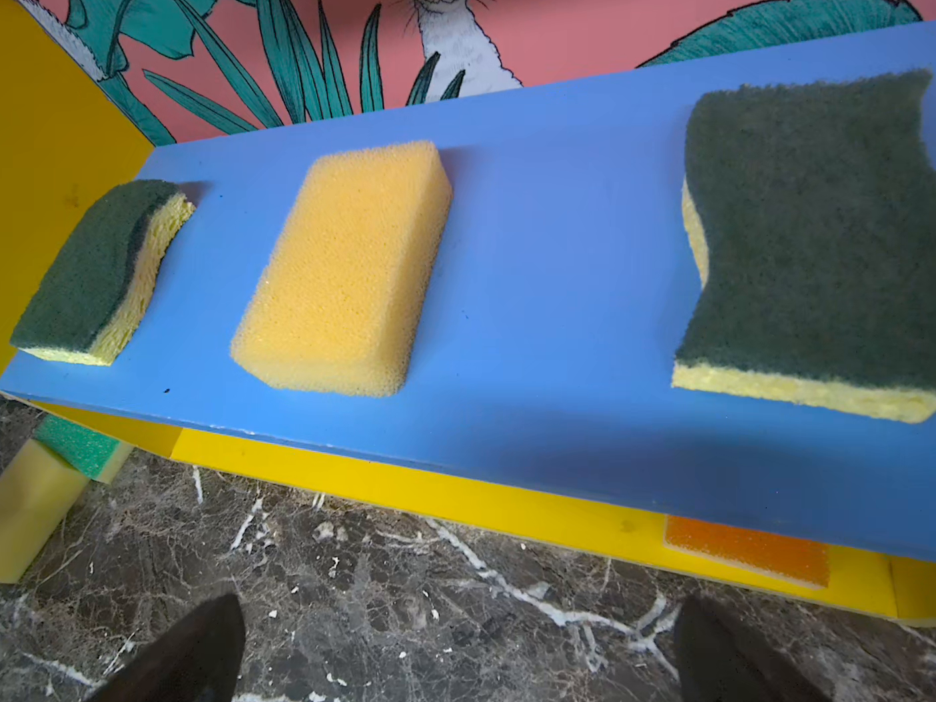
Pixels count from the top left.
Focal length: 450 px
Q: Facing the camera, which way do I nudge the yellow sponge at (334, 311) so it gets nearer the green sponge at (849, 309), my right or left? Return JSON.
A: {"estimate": "left"}
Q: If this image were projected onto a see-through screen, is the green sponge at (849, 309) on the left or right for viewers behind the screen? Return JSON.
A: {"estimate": "left"}
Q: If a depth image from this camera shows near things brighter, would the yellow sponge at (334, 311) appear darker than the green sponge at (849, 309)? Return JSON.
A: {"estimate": "yes"}
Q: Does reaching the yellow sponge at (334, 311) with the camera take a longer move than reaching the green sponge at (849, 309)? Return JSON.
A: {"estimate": "yes"}
